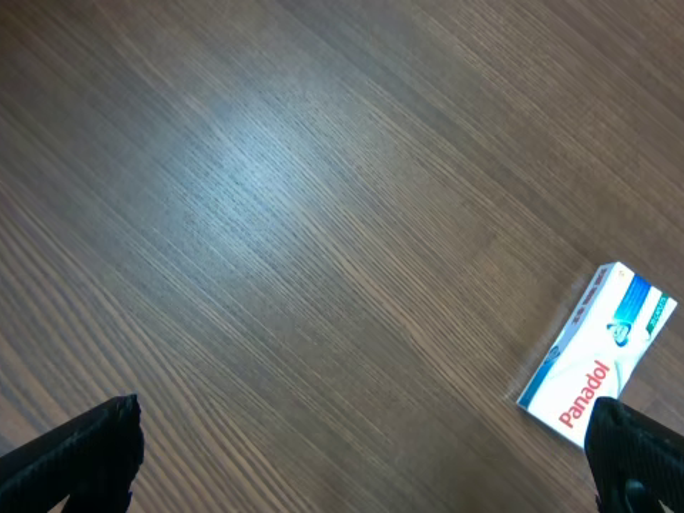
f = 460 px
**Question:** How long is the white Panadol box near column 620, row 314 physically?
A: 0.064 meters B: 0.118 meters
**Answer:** B: 0.118 meters

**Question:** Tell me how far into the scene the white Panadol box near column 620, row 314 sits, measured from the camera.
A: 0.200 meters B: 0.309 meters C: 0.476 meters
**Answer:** B: 0.309 meters

